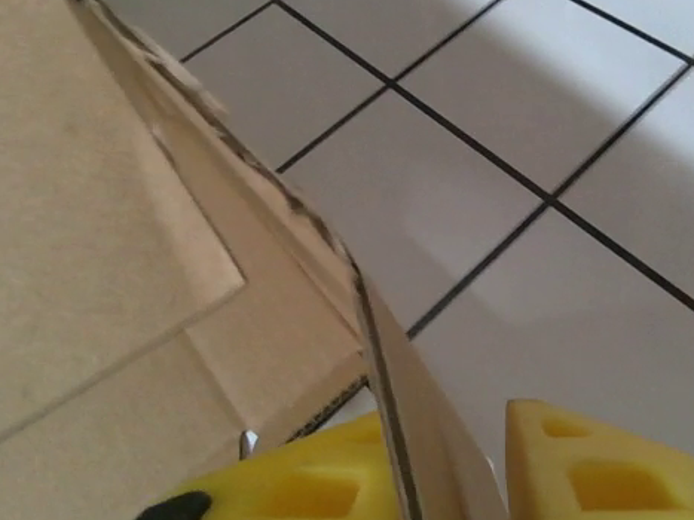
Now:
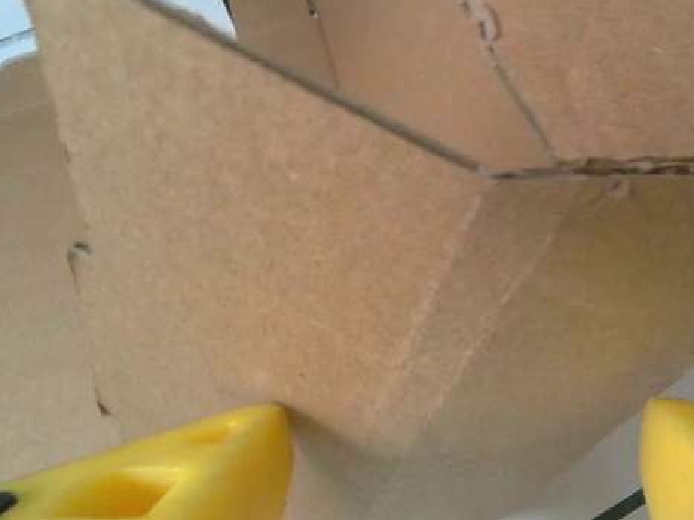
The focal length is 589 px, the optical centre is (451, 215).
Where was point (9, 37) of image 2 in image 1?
out of view
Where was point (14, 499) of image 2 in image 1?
on the gripper
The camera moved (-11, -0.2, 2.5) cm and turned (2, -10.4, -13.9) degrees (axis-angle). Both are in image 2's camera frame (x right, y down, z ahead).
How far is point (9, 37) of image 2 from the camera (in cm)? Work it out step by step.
Match in image 1: out of view, so can't triangulate
Depth by eye ≈ 37.0 cm
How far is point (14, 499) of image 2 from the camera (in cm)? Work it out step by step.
Match in image 1: it moves with the camera, so can't triangulate
Depth by eye ≈ 6.4 cm
